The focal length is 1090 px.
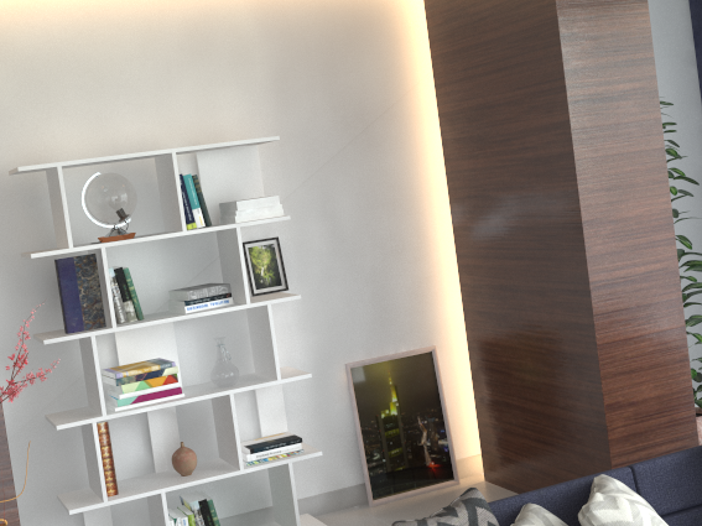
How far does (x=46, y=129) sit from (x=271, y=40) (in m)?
1.15

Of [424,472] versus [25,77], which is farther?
[424,472]

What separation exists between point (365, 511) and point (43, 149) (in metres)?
2.27

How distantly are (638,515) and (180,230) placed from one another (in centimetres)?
239

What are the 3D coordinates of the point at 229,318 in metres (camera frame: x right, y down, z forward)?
(-0.57, 0.26, 5.08)

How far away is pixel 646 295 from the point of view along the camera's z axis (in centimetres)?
462

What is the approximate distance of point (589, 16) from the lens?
176 inches

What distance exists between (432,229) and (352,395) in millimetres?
926

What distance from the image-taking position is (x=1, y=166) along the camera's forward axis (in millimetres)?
4634

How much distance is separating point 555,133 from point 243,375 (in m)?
1.79

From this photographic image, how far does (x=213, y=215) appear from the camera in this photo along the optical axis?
5006 millimetres

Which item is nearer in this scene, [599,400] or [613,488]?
[613,488]

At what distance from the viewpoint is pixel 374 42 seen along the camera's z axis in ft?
17.6

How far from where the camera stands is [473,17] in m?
4.96

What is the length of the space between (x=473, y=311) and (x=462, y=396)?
51cm

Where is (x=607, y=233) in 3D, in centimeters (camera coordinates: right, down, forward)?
(104, -12, 453)

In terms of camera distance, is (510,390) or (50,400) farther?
(510,390)

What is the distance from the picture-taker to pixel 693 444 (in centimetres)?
474

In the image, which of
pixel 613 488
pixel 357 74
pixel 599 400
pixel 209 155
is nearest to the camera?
pixel 613 488

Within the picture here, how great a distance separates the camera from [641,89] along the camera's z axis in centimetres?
459

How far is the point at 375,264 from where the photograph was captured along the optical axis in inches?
212

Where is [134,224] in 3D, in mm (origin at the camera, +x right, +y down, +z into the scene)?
(-978, -173, 4884)

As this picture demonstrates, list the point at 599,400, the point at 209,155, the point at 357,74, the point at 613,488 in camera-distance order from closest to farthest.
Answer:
the point at 613,488 → the point at 599,400 → the point at 209,155 → the point at 357,74
